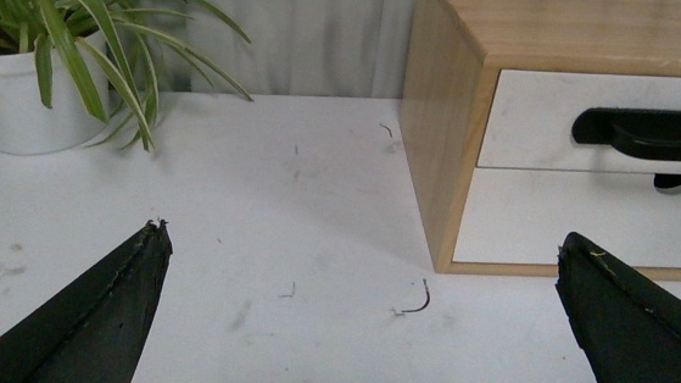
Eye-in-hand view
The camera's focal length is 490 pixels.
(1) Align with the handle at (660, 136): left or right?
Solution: Looks like right.
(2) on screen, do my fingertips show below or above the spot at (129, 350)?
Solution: In the picture, the fingertips are above the spot at (129, 350).
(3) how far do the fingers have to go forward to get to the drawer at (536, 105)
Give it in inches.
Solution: Around 8.7in forward.
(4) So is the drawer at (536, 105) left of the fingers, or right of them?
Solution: My answer: right.
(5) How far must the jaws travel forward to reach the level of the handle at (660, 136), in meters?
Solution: Around 0.203m to go.
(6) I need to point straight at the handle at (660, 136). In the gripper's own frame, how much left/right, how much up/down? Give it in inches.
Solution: In the gripper's own frame, pointing the fingers straight at the handle at (660, 136) calls for a shift of 9.0in right and 4.0in down.
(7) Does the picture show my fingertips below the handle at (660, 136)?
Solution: Yes.
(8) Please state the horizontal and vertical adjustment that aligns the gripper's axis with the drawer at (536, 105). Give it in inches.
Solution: It's 5.8in right and 3.4in down in the gripper's frame.
